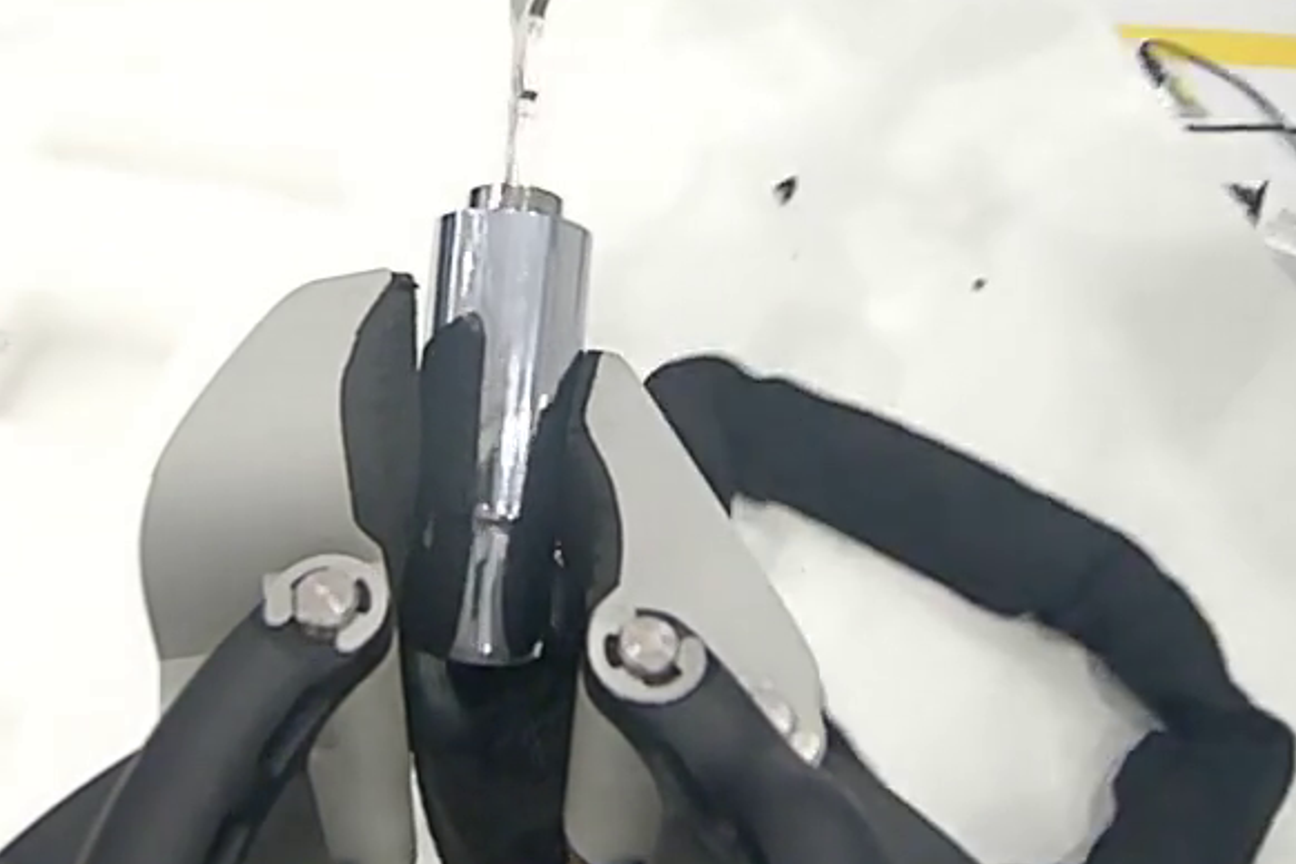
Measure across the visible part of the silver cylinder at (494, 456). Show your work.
Physical size: about 5.2 cm
Opposite edges: (475, 662), (519, 187)
Apparent size = sqrt((519 - 475)^2 + (662 - 187)^2) = 477 px
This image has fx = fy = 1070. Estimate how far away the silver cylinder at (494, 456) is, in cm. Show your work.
Distance = focal length * physical size / apparent size = 1070 * 5.2 / 477 = 11.7 cm
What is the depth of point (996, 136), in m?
0.418
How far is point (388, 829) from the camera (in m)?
0.099
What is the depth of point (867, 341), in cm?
33.6
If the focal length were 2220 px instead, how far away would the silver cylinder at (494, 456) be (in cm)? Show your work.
Distance = focal length * physical size / apparent size = 2220 * 5.2 / 477 = 24.2 cm
